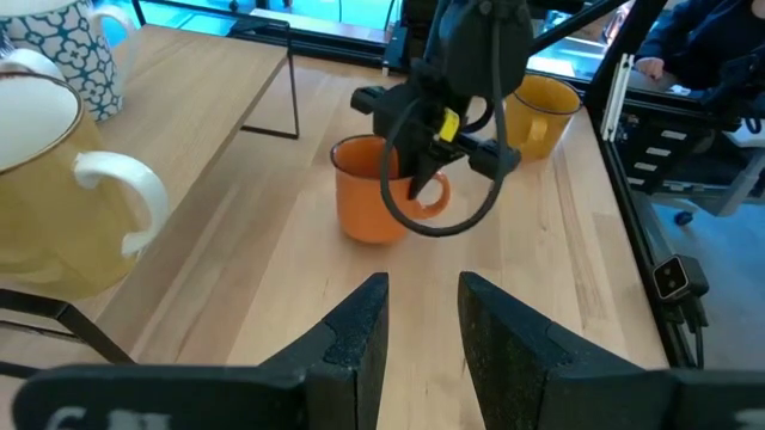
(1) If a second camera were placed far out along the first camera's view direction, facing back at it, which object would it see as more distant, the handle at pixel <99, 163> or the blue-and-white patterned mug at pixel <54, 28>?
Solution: the handle
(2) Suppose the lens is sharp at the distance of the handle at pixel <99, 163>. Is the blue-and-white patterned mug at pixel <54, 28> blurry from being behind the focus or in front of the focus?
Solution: behind the focus
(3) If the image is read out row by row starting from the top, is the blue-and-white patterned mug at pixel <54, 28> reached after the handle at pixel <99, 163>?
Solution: no
